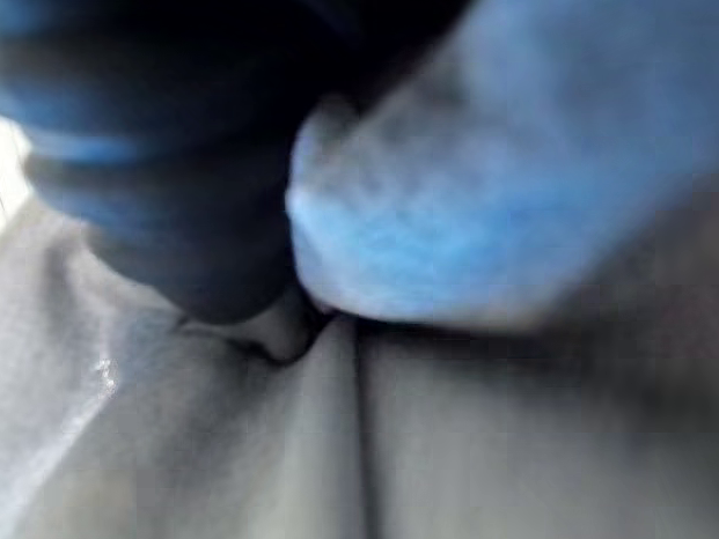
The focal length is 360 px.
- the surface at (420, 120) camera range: 0.064 m
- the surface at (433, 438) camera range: 0.062 m
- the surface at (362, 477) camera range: 0.065 m
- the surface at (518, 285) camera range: 0.064 m
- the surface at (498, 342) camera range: 0.068 m
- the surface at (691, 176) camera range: 0.053 m
